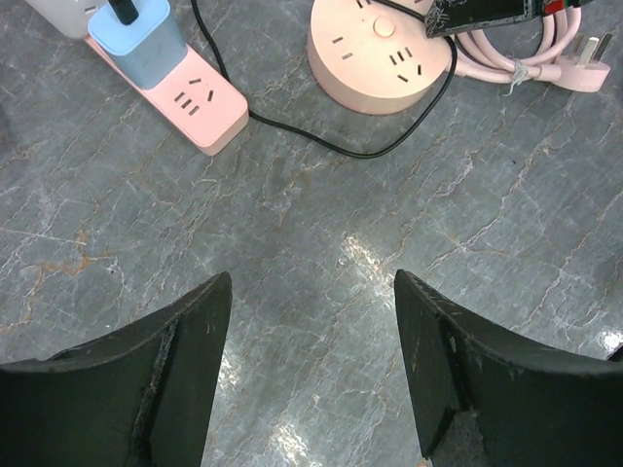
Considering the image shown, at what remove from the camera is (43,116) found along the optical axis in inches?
10.19

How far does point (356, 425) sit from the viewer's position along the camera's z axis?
0.263m

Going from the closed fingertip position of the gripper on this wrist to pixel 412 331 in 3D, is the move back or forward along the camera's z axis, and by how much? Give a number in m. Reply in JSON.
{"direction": "back", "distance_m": 0.028}

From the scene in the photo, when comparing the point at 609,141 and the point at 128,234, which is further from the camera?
the point at 609,141

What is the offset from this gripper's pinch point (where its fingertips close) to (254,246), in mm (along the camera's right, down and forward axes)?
(-42, -10, 117)

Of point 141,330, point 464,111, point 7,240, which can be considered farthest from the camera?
point 464,111

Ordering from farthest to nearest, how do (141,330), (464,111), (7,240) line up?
1. (464,111)
2. (7,240)
3. (141,330)

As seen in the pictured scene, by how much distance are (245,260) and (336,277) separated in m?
0.064

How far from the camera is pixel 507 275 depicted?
28.2 centimetres

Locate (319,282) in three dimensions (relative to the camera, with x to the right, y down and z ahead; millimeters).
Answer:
(2, 34, 269)

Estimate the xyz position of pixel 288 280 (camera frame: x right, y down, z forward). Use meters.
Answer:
(-0.020, 0.032, 0.267)

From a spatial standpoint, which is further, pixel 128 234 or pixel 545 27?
pixel 545 27

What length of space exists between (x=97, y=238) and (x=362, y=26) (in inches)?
9.02

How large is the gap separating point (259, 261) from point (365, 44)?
164 millimetres

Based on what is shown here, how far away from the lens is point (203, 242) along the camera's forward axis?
0.263 m

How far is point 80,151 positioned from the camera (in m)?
0.259

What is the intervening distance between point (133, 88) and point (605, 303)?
1.257 ft

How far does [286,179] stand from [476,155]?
0.474 ft

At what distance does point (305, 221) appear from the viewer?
27.1 centimetres

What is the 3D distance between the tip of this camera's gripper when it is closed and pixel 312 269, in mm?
120

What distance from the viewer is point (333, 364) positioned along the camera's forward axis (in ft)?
0.869

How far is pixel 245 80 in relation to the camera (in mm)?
275

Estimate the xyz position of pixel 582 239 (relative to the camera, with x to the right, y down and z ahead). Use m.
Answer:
(0.204, 0.004, 0.291)

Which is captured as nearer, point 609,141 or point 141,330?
point 141,330

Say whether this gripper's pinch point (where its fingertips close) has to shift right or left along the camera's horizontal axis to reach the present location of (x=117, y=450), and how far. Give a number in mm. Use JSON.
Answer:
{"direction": "left", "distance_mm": 35}

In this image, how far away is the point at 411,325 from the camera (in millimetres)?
123

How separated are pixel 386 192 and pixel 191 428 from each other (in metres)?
0.213
